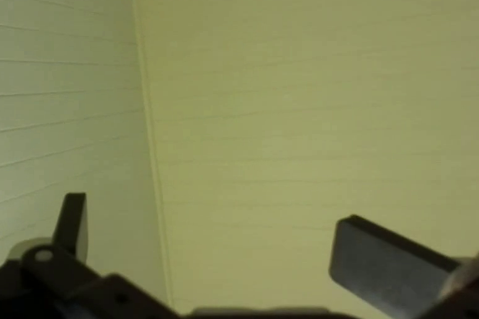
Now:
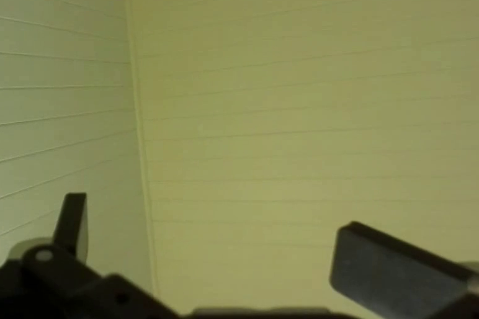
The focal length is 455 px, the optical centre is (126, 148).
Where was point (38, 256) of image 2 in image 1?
on the gripper
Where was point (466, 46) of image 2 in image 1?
out of view
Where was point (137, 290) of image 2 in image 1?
on the gripper
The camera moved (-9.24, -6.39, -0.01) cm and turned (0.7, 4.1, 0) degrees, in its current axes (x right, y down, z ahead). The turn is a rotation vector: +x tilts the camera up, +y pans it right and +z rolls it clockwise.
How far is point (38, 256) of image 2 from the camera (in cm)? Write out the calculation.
Match in image 1: it moves with the camera, so can't triangulate
Depth by eye ≈ 11.4 cm
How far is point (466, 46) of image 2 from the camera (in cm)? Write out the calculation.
Match in image 1: out of view, so can't triangulate
Depth by eye ≈ 131.1 cm
